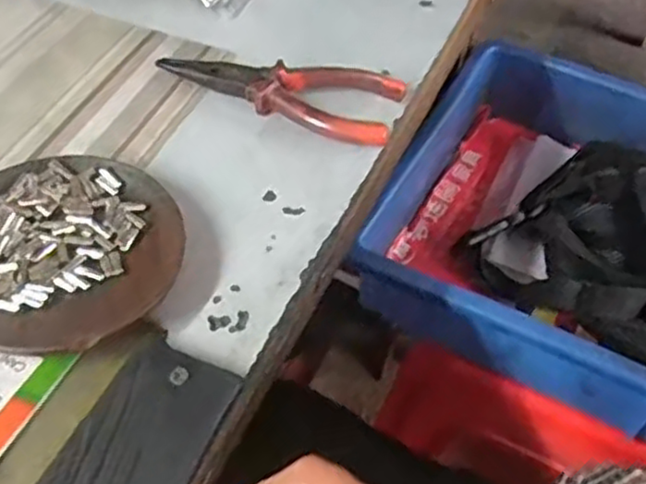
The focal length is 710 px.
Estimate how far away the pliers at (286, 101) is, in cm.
42.4
